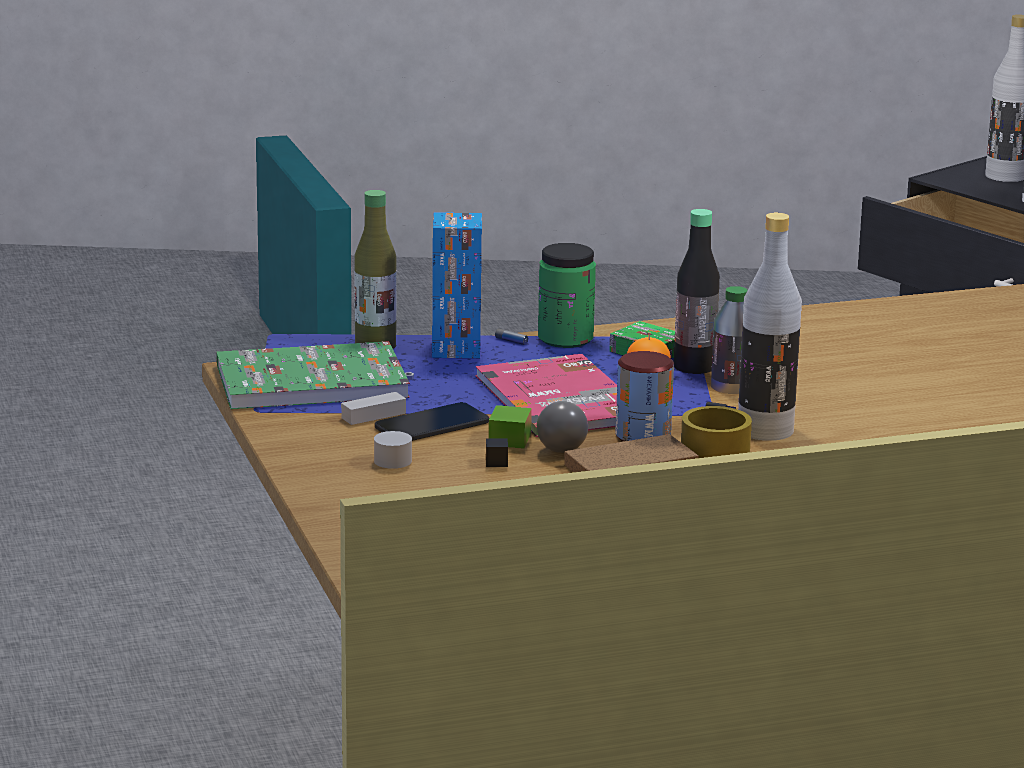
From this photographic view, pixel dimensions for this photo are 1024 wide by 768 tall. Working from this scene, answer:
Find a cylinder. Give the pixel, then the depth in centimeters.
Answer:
[392,449], 327.2 centimeters

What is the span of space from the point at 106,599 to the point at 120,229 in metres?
2.076

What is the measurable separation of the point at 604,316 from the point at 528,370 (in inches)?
102.64

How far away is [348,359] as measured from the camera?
3.586 metres

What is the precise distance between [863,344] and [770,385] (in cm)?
42.3

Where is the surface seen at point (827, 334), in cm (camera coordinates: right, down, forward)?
(46.9, -7.4, 378.0)

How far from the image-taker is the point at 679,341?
11.849ft

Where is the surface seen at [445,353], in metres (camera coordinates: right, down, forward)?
(-0.096, -0.044, 3.655)

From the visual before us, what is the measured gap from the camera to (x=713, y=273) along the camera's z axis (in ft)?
11.725

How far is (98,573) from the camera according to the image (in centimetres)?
478.9

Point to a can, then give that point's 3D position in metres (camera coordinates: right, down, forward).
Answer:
(644,395), at (0.174, 0.015, 3.335)

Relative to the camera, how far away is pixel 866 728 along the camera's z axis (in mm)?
3152

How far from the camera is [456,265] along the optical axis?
360.7 centimetres

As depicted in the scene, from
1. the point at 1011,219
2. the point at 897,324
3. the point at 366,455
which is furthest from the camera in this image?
the point at 1011,219

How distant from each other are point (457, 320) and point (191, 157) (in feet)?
9.850

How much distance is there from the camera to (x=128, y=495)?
5.128m

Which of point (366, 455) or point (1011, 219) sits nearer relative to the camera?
point (366, 455)

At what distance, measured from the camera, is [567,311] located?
3679 millimetres
